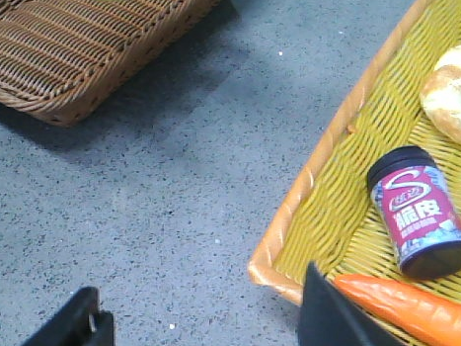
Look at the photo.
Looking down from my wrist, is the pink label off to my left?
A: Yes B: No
B
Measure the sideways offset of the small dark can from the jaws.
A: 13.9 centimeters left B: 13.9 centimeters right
B
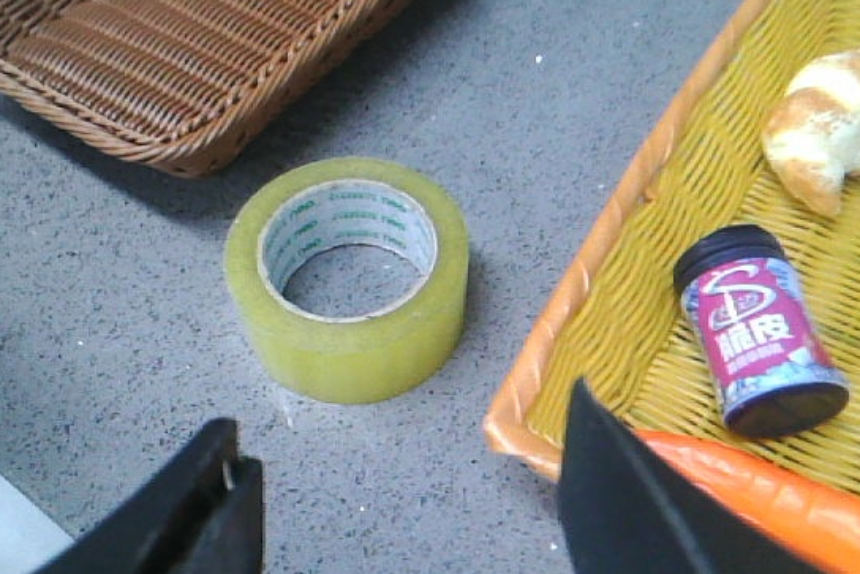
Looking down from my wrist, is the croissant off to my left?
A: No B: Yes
A
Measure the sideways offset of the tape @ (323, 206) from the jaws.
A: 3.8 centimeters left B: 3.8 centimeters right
A
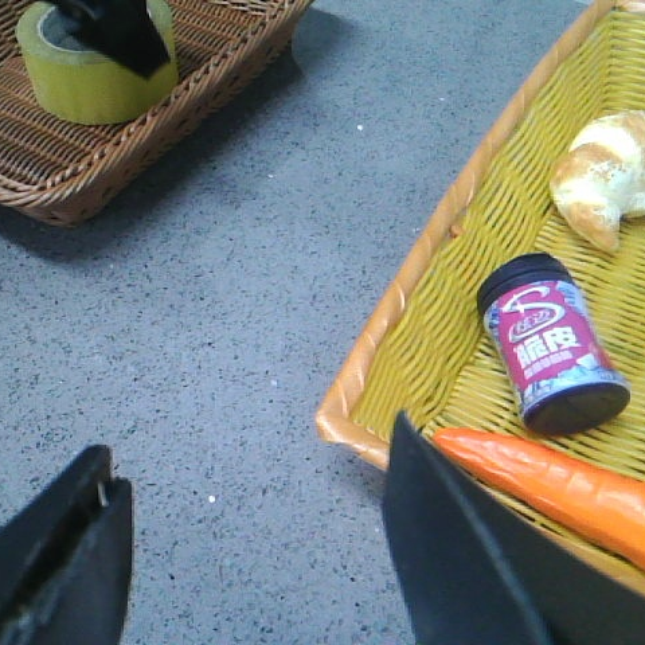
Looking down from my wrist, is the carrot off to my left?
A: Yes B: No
B
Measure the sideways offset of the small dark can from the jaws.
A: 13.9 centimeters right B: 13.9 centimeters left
A
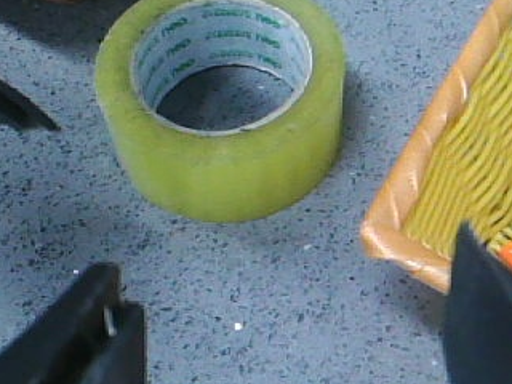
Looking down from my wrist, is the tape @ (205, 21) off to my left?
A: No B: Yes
B
